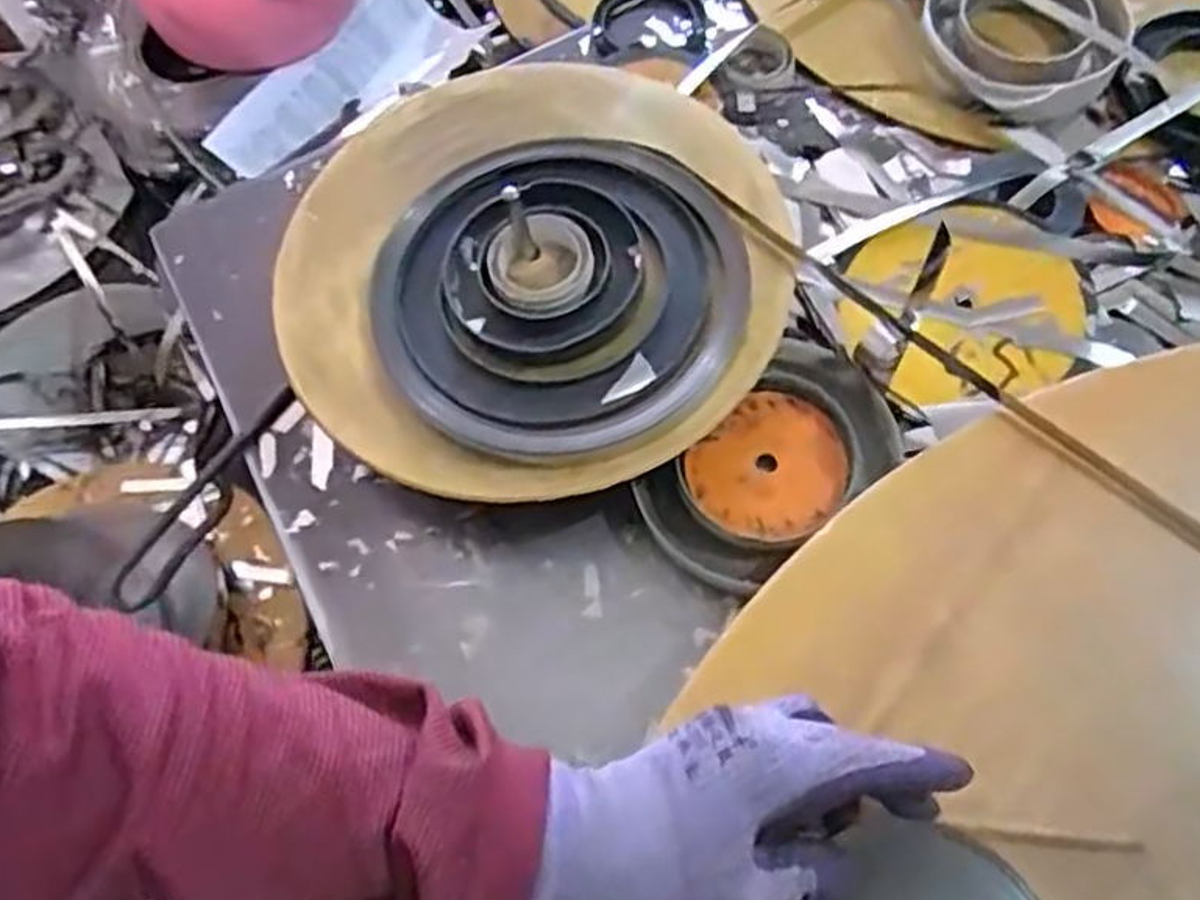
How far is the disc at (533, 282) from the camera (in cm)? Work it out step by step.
Endpoints: (271, 282), (794, 282)
Actual size ≈ 29.8 cm
Size in pixels = 794 - 271 = 523 px
Focal length ≈ 950 px
Distance = focal length · actual size / size in pixels = 950 · 29.8 / 523 = 54.1 cm
